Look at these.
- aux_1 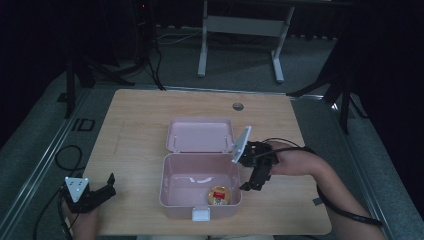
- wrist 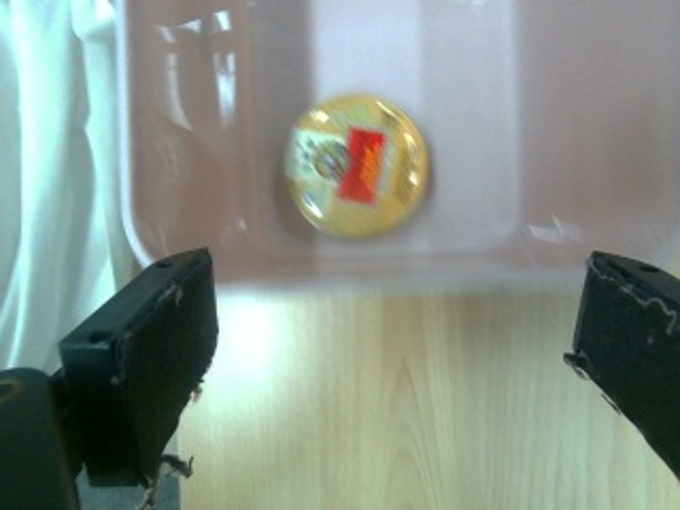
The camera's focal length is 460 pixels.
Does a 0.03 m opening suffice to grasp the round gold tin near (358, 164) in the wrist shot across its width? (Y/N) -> N.
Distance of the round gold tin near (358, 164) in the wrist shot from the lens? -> 0.240 m.
